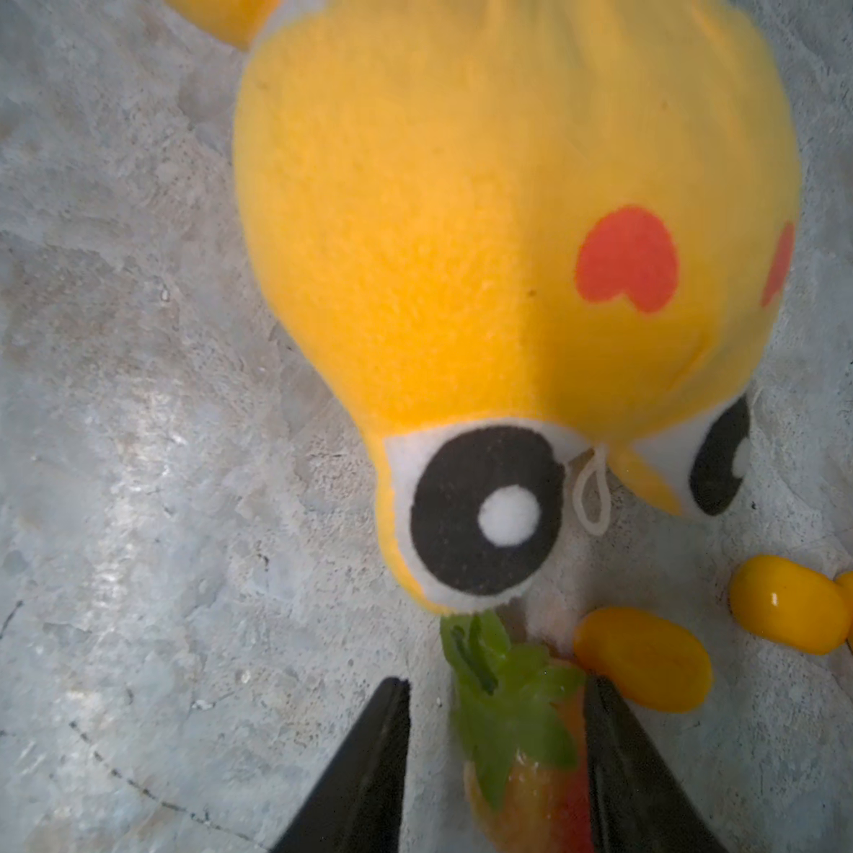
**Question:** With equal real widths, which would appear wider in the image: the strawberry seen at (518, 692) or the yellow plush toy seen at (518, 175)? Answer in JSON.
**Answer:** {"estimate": "the yellow plush toy"}

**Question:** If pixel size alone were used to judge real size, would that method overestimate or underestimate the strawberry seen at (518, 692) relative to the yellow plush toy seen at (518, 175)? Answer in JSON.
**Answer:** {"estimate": "underestimate"}

